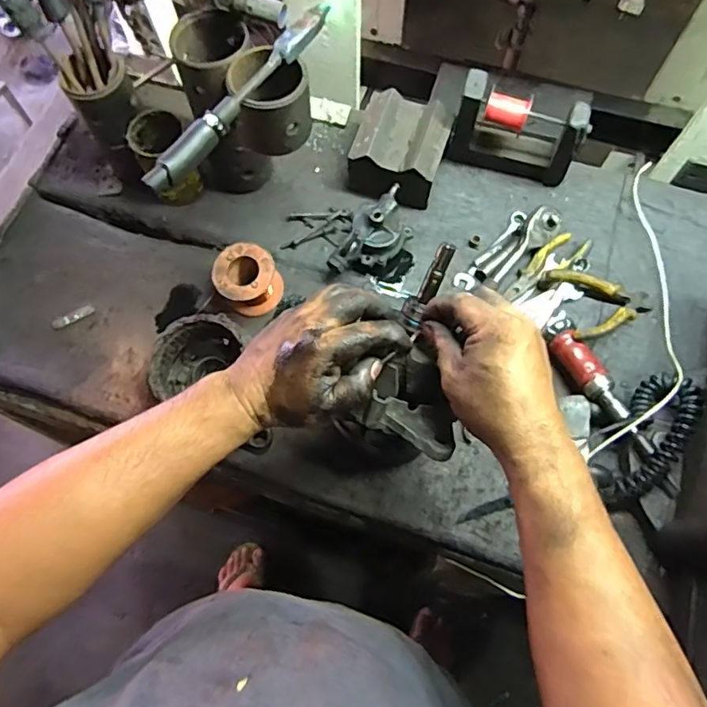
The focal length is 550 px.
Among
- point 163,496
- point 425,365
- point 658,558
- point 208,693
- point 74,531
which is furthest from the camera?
point 658,558

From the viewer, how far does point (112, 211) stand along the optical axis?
0.820 m

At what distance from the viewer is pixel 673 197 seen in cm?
81.6

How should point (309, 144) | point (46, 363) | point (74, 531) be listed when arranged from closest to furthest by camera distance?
point (74, 531)
point (46, 363)
point (309, 144)

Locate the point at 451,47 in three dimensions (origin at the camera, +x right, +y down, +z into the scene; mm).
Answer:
(409, -1276, 2262)

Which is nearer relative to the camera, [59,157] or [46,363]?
[46,363]

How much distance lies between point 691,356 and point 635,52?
2.132 meters

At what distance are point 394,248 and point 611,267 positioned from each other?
0.307 meters

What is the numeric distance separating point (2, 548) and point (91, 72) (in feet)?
1.929

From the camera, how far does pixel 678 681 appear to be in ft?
1.092

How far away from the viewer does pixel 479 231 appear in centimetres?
79.6

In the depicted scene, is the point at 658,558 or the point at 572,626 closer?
the point at 572,626

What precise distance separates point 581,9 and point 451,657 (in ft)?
7.722

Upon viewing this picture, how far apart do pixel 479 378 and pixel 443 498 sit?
0.311 metres

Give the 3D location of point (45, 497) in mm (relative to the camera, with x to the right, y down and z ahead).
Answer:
(-213, 99, 382)

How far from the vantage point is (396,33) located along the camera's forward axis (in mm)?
1207

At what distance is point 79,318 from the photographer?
30.08 inches

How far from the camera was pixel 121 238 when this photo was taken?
796 mm

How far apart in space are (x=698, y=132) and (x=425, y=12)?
174.9cm

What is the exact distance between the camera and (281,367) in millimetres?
445

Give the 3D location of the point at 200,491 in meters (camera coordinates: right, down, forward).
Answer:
(-0.303, 0.272, 1.096)

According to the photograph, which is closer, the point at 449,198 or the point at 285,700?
the point at 285,700

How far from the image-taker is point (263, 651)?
36.1 cm
